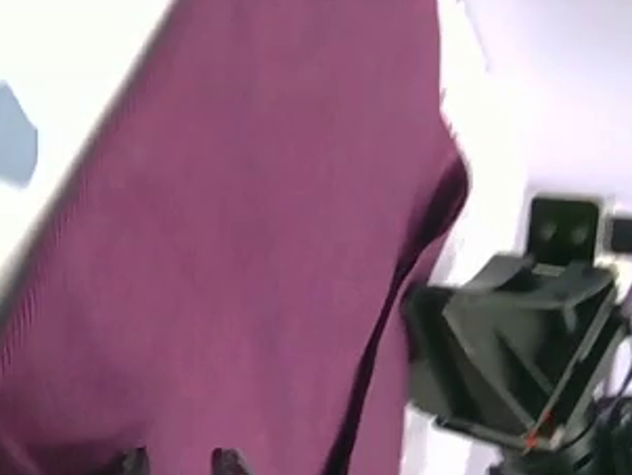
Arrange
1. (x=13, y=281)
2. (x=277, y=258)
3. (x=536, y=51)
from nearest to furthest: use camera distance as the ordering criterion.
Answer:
1. (x=13, y=281)
2. (x=277, y=258)
3. (x=536, y=51)

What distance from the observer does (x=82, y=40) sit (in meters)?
0.114

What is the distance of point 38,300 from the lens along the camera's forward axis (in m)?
0.108

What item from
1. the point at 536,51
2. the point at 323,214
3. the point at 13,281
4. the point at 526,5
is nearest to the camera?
the point at 13,281

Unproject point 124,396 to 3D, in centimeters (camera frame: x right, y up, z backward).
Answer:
(-3.3, -2.7, -13.5)

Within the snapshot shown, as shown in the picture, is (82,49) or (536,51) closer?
(82,49)

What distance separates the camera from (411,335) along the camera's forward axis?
0.355 meters

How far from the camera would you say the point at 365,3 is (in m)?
0.224

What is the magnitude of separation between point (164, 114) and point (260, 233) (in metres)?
0.054

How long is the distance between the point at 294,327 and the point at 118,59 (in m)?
0.109

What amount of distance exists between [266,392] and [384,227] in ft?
0.314

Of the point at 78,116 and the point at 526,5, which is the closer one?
the point at 78,116

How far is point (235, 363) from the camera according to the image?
18.1cm

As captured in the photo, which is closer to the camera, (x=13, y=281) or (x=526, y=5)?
(x=13, y=281)

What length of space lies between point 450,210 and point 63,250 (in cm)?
26.9

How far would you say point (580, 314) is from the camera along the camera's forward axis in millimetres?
390

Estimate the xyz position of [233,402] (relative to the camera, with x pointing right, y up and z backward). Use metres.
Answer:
(-0.019, -0.038, -0.183)

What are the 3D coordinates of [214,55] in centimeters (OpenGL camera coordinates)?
(-1.8, 3.2, -14.8)

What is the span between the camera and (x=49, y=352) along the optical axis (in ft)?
0.367

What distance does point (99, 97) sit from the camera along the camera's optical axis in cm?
12.0

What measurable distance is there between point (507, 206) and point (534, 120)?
4.39 inches

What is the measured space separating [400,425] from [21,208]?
0.287m

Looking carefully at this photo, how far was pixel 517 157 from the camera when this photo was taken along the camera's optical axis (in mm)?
683
